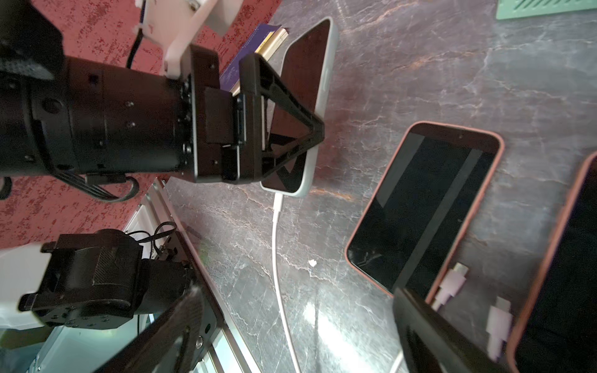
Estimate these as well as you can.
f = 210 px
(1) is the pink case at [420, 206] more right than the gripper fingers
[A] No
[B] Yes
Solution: [B]
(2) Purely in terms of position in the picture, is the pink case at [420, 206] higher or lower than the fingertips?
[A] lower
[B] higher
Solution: [B]
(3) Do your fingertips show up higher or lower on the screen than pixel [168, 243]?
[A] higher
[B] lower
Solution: [B]
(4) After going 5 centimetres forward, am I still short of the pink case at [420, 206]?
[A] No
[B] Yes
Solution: [B]
